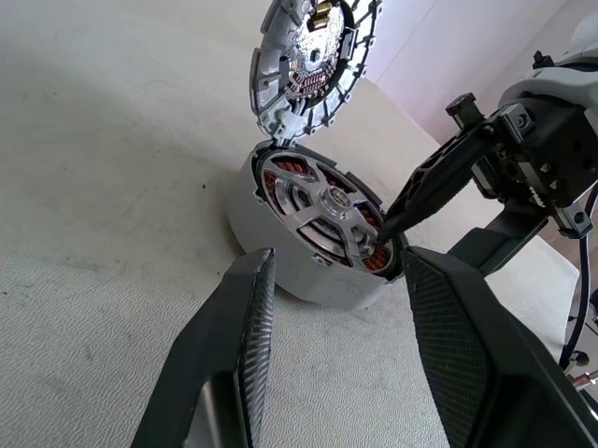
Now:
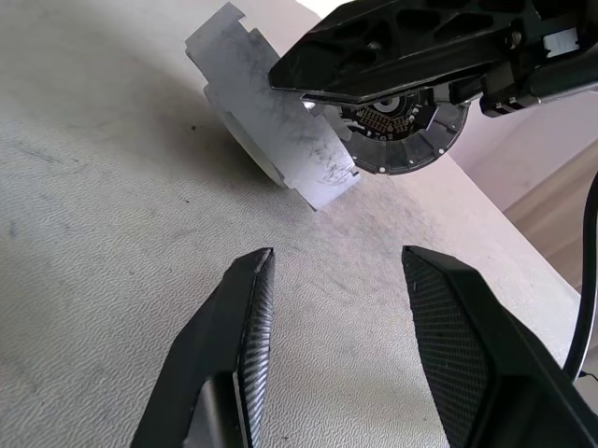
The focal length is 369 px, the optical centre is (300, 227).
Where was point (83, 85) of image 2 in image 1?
[27, 130]
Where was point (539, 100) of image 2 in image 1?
moved
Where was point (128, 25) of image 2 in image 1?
[66, 56]
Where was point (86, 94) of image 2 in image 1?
[31, 140]
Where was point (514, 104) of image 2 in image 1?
moved
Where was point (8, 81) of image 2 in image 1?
out of view
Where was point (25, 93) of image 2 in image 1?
out of view
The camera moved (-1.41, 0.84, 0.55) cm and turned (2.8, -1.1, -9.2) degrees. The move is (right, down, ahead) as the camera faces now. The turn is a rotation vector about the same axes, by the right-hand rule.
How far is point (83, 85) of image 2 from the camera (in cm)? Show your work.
Same point in image 1: (27, 130)
Lens distortion: too large to triangulate
Depth: about 14.8 cm
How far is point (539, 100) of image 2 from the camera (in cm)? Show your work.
Same point in image 1: it moved, so can't triangulate
Depth: about 10.9 cm
